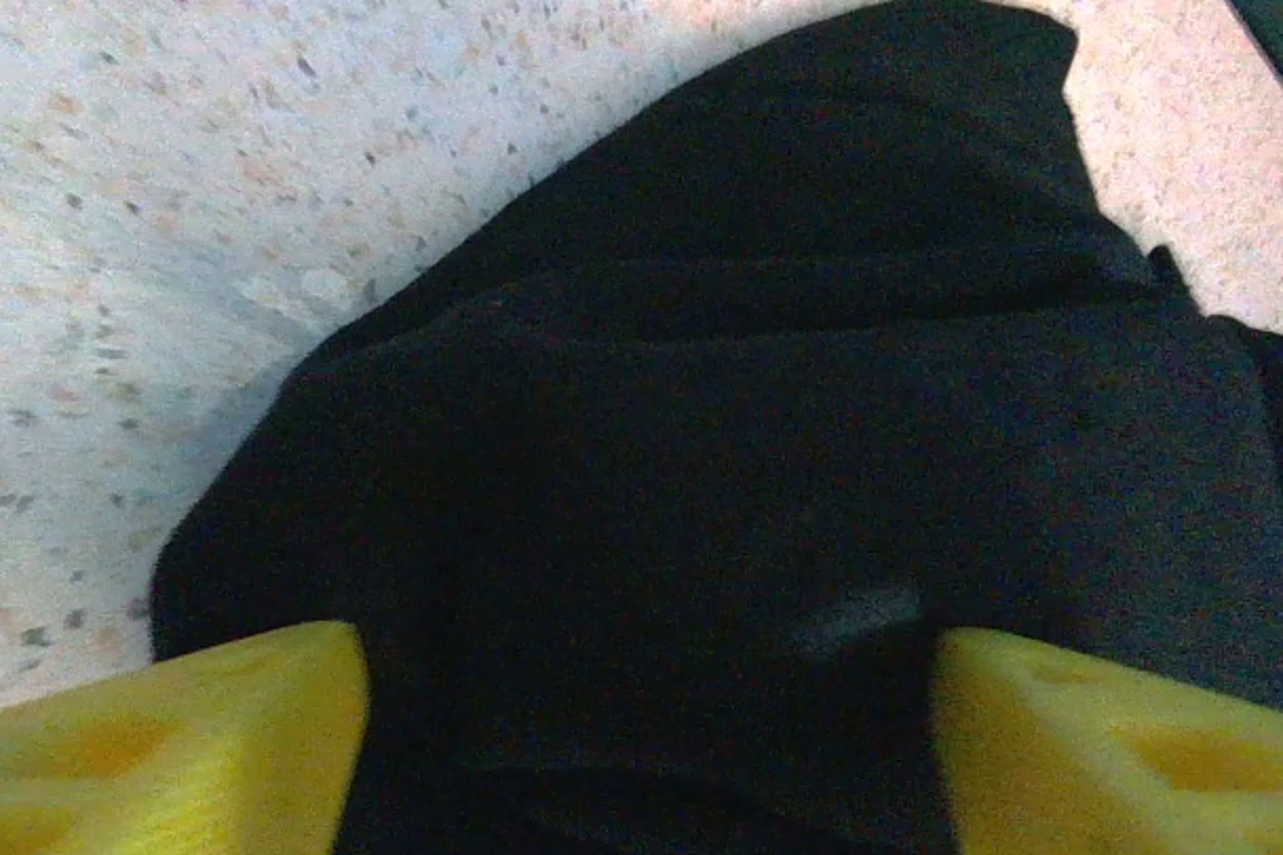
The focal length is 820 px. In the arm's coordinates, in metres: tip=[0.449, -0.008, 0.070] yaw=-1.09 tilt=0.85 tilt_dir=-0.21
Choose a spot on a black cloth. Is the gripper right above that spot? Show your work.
Black cloth: pixel (813, 383)
Spot straight below the gripper: (644, 668)
Gap right in the picture ~ 0.014 m
Gap up in the picture ~ 0.032 m
Picture right, in the arm's axes = (cos(yaw), sin(yaw)) = (cos(-1.09), sin(-1.09)) = (0.462, -0.887)
Picture up, in the arm's axes = (-sin(yaw), cos(yaw)) = (0.887, 0.462)
Move = gap right * picture right + gap up * picture up = 0.014 * (0.462, -0.887) + 0.032 * (0.887, 0.462) = (0.035, 0.002) m
Target = tip + move = (0.449, -0.008) + (0.035, 0.002) = (0.484, -0.006) m
Distance to move = sqrt(0.035**2 + 0.002**2) = 0.035 m
Lined up (within 0.02 m)? 0.035 >= 0.02, so no
